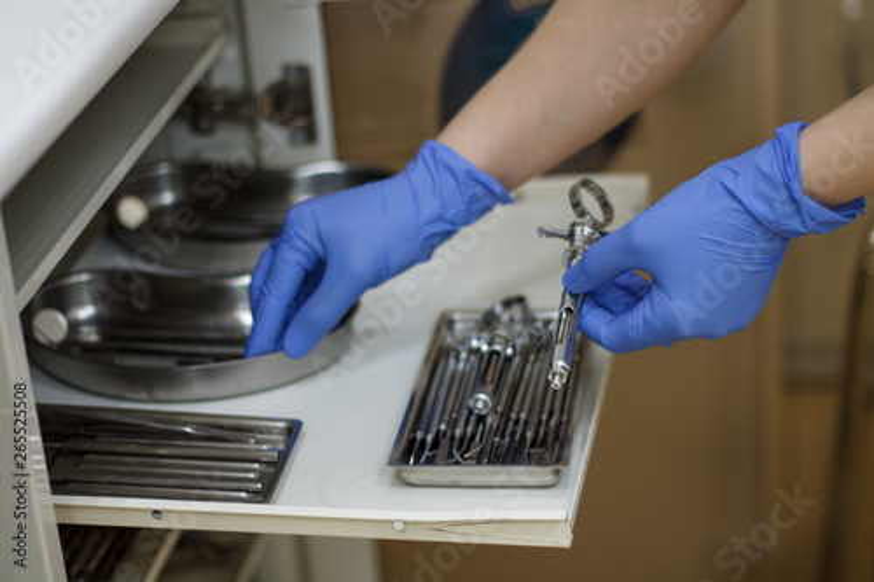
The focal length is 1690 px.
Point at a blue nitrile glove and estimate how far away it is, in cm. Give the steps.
Location: (701, 252)
Endpoints: (582, 329), (799, 186)
Apparent size = sqrt((799 - 582)^2 + (329 - 186)^2) = 260 px
Actual size: about 17.9 cm
Depth = focal length * actual size / apparent size = 1690 * 17.9 / 260 = 116.3 cm
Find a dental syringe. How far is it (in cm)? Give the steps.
Location: (570, 257)
Endpoints: (554, 388), (589, 179)
Apparent size = sqrt((589 - 554)^2 + (388 - 179)^2) = 212 px
Actual size: about 15.1 cm
Depth = focal length * actual size / apparent size = 1690 * 15.1 / 212 = 120.4 cm
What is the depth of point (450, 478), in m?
1.147
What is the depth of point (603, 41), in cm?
134.6
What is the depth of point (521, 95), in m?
1.351
